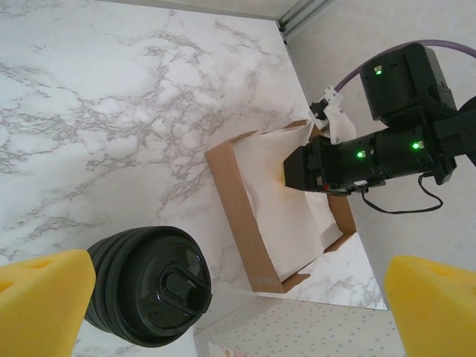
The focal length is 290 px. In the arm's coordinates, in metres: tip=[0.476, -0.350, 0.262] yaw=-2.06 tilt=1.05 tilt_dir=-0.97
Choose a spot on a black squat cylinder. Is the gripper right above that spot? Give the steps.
Black squat cylinder: at (152, 289)
Where the gripper would land: (111, 274)
Offset right in the picture ≈ 0.027 m
Offset up in the picture ≈ -0.010 m
Picture right, in the arm's axes = (cos(yaw), sin(yaw)) = (cos(-2.06), sin(-2.06)) = (-0.470, -0.883)
Picture up, in the arm's axes = (-sin(yaw), cos(yaw)) = (0.883, -0.470)
Move = offset right * picture right + offset up * picture up = 0.027 * (-0.470, -0.883) + (-0.010) * (0.883, -0.470) = (-0.022, -0.019) m
Goal = tip + move = (0.476, -0.350) + (-0.022, -0.019) = (0.454, -0.369) m
Distance to move = sqrt((-0.022)^2 + (-0.019)^2) = 0.029 m
Lined up (within 0.02 m)? 0.029 >= 0.02, so no
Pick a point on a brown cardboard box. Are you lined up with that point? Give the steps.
Brown cardboard box: at (263, 277)
Where the gripper would land: (111, 274)
Offset right in the picture ≈ 0.210 m
Offset up in the picture ≈ 0.005 m
Picture right, in the arm's axes = (cos(yaw), sin(yaw)) = (cos(-2.06), sin(-2.06)) = (-0.470, -0.883)
Picture up, in the arm's axes = (-sin(yaw), cos(yaw)) = (0.883, -0.470)
Move = offset right * picture right + offset up * picture up = 0.210 * (-0.470, -0.883) + 0.005 * (0.883, -0.470) = (-0.094, -0.188) m
Goal = tip + move = (0.476, -0.350) + (-0.094, -0.188) = (0.382, -0.538) m
Distance to move = sqrt((-0.094)^2 + (-0.188)^2) = 0.210 m
Lined up (within 0.02 m)? 0.210 >= 0.02, so no
